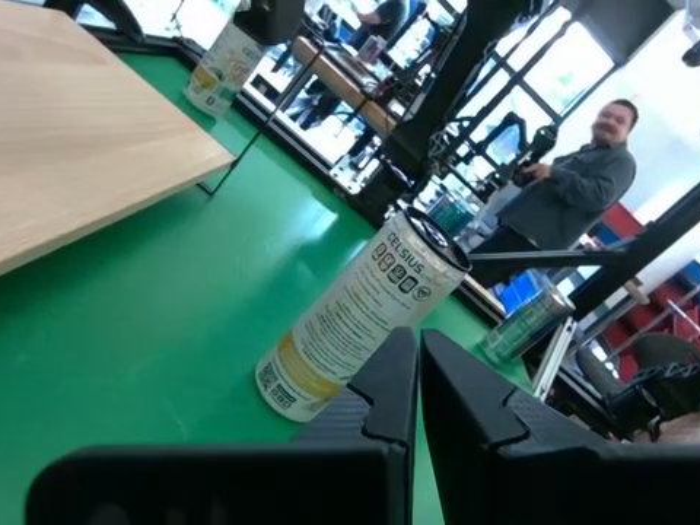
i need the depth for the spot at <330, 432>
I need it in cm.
6.1 centimetres.
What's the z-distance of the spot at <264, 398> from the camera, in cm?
33.3 centimetres.
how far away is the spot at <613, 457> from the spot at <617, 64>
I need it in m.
5.302 metres.
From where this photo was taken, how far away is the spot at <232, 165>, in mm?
480 millimetres.
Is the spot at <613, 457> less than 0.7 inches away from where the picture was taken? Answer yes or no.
No.
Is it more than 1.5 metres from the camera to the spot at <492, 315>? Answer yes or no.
No.
